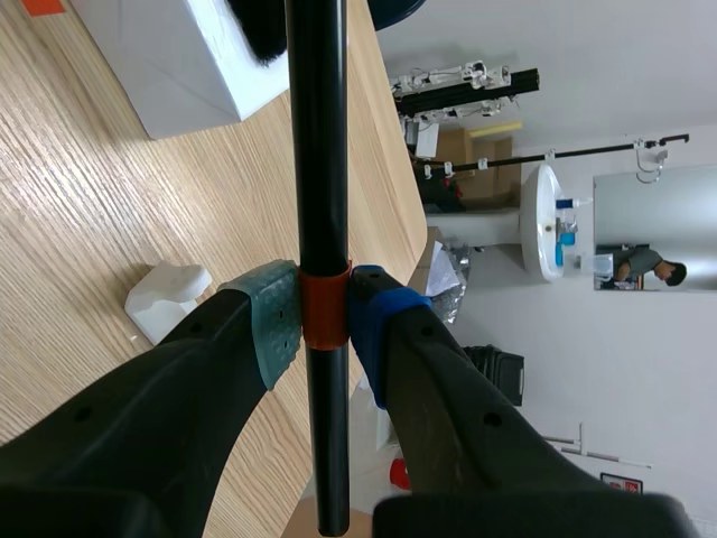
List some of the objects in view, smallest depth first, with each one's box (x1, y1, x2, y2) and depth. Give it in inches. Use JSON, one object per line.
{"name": "white box", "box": [72, 0, 289, 139], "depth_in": 9.2}
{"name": "black brush", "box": [226, 0, 287, 65], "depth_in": 9.6}
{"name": "white plastic part", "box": [124, 260, 212, 345], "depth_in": 9.7}
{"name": "white sink", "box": [427, 164, 564, 281], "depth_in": 79.6}
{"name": "wall mirror", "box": [594, 166, 717, 291], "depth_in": 84.8}
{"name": "cardboard box", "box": [408, 226, 443, 295], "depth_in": 84.9}
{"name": "cardboard box", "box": [437, 129, 521, 210], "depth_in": 97.6}

